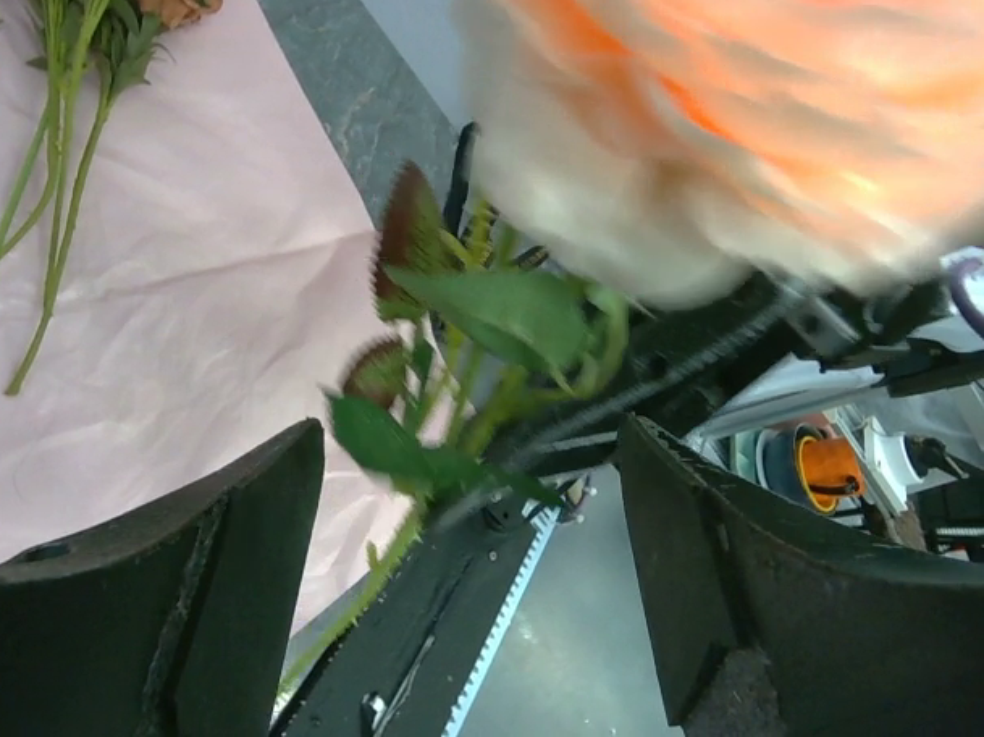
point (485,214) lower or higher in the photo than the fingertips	higher
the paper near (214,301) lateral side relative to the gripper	left
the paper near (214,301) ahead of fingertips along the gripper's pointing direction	10 in
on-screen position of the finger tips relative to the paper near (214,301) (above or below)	below
